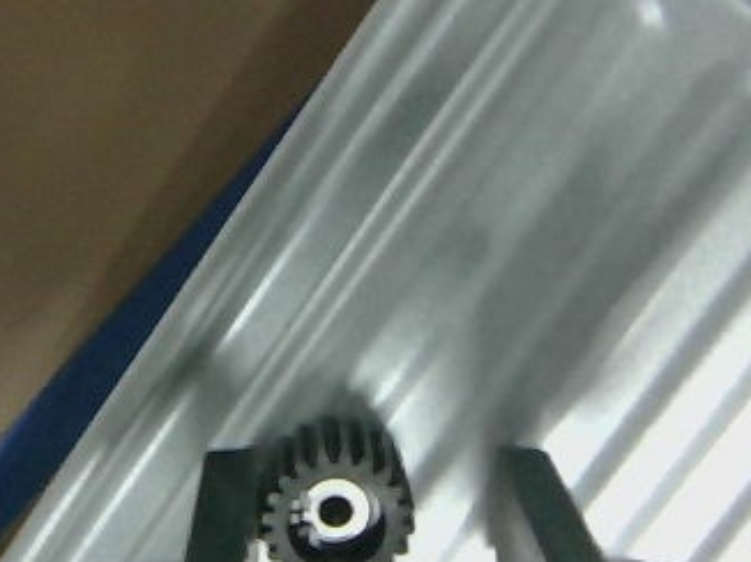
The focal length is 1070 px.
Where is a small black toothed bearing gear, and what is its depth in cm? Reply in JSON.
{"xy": [339, 498], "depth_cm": 14.6}
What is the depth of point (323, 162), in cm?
14.8
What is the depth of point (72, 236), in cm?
15.7
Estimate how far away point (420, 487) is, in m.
0.156
